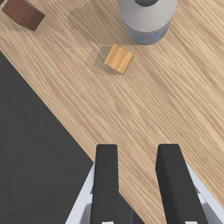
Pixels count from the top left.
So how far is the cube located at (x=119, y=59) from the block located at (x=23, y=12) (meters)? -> 0.156 m
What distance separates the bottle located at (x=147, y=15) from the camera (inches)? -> 9.6 in
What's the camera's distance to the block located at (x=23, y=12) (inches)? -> 13.1 in
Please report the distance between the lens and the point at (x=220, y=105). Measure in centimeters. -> 35.6 cm
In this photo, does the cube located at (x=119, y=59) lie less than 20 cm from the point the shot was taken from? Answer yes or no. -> no
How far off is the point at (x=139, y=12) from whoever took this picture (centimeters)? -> 24.1 cm
